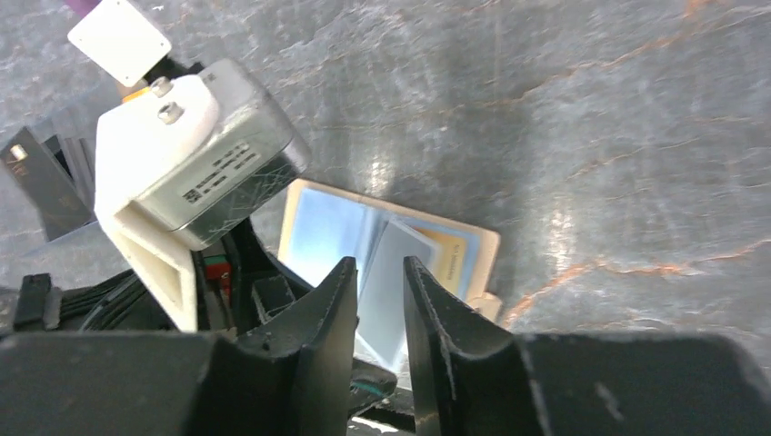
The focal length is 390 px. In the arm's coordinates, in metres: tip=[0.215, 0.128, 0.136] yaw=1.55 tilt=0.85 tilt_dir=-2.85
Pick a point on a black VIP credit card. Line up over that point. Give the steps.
Black VIP credit card: at (30, 163)
Spot straight below the gripper: (445, 227)
Gap right in the image ≈ -0.331 m
Gap up in the image ≈ 0.050 m
Image right, in the arm's axes = (cos(yaw), sin(yaw)) = (cos(1.55), sin(1.55)) = (0.021, 1.000)
Image up, in the arm's axes = (-sin(yaw), cos(yaw)) = (-1.000, 0.021)
Move = gap right × image right + gap up × image up = -0.331 × (0.021, 1.000) + 0.050 × (-1.000, 0.021) = (-0.057, -0.330) m
New position = tip + move = (0.215, 0.128) + (-0.057, -0.330) = (0.158, -0.202) m
Distance to move = √((-0.057)² + (-0.330)²) = 0.335 m
Lined up already (within 0.02 m)? 0.335 ≥ 0.02, so no
